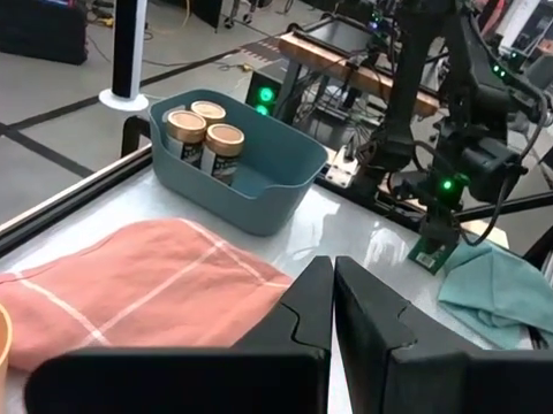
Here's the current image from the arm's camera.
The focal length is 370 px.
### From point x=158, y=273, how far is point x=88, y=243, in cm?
12.9 centimeters

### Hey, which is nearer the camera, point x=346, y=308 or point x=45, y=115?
point x=346, y=308

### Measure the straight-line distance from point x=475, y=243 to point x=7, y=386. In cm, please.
64.8 centimeters

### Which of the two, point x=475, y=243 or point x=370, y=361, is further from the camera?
point x=475, y=243

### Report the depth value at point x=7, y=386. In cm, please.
34.5 centimeters

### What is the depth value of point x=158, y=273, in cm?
44.2 centimeters

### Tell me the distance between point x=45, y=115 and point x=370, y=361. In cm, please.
270.9 centimeters

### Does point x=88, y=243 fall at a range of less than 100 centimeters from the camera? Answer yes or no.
yes

